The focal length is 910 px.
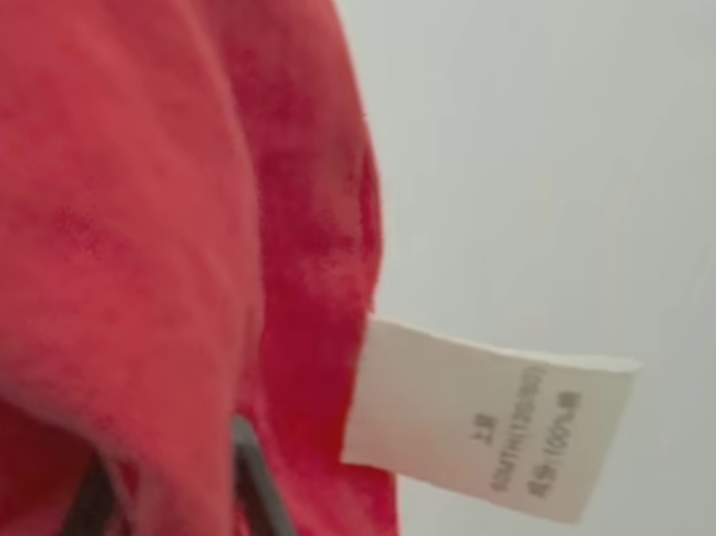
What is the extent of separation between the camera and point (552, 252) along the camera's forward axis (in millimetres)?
580

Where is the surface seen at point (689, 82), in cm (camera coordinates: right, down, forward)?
(19.6, -11.0, 60.2)

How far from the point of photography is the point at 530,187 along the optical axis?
0.574 m

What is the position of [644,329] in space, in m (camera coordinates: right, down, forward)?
(0.176, 0.041, 0.600)

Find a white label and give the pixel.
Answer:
(491,409)

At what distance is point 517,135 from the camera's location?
0.571m

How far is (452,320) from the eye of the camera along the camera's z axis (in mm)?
561

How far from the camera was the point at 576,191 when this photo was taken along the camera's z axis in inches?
22.98

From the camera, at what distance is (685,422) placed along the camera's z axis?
24.09 inches

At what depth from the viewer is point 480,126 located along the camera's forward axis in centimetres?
56.4

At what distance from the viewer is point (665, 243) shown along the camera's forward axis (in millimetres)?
602
